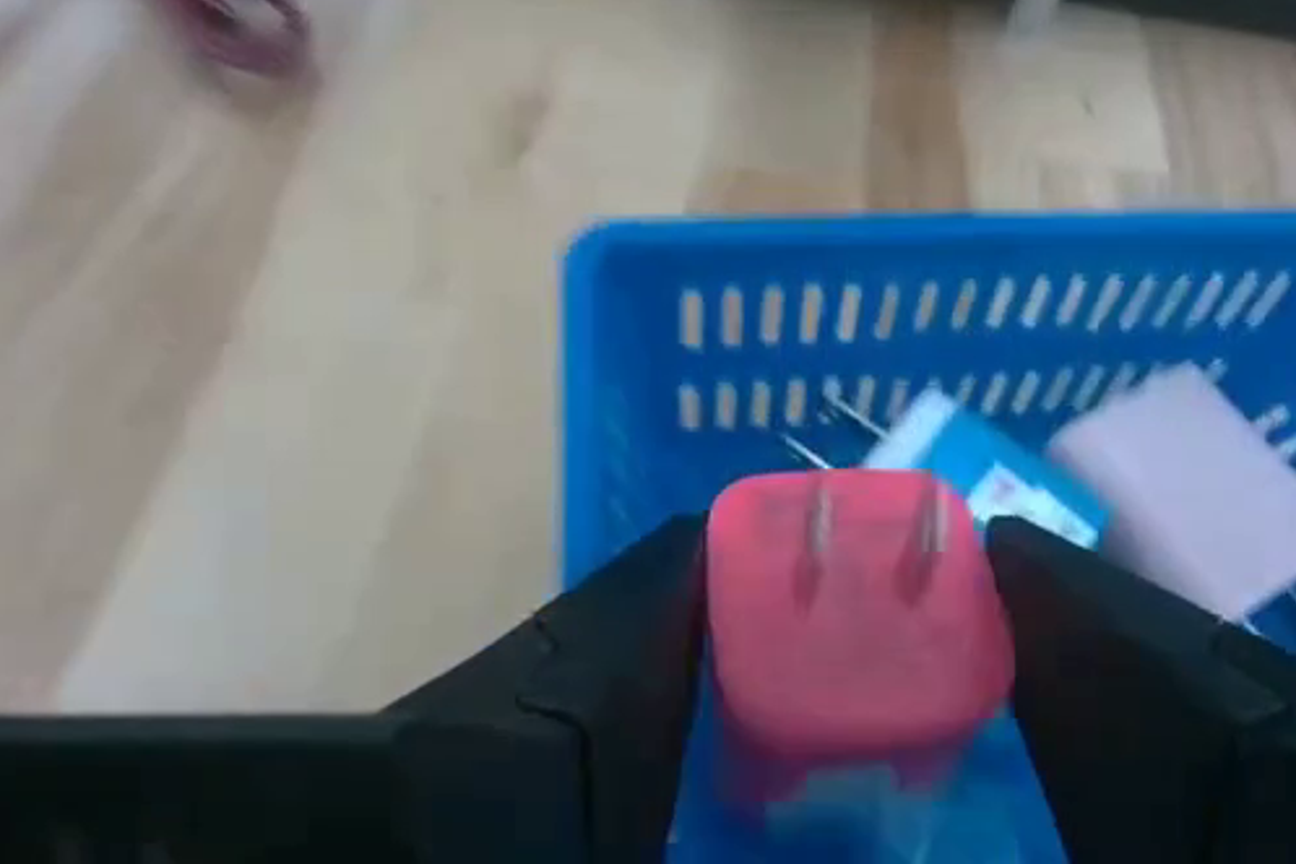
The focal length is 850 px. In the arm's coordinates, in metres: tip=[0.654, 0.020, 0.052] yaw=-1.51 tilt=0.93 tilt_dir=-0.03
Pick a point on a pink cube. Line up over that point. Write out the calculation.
Pink cube: at (849, 610)
Spot straight below the gripper: (848, 543)
Gap right in the image ≈ -0.003 m
Gap up in the image ≈ -0.014 m
Image right, in the arm's axes = (cos(yaw), sin(yaw)) = (cos(-1.51), sin(-1.51)) = (0.061, -0.998)
Image up, in the arm's axes = (-sin(yaw), cos(yaw)) = (0.998, 0.061)
Move = gap right × image right + gap up × image up = -0.003 × (0.061, -0.998) + (-0.014) × (0.998, 0.061) = (-0.014, 0.002) m
Target = tip + move = (0.654, 0.020) + (-0.014, 0.002) = (0.640, 0.022) m
Length of the move = √((-0.014)² + 0.002²) = 0.014 m
Lined up before moving (within 0.02 m)? 0.014 < 0.02, so yes
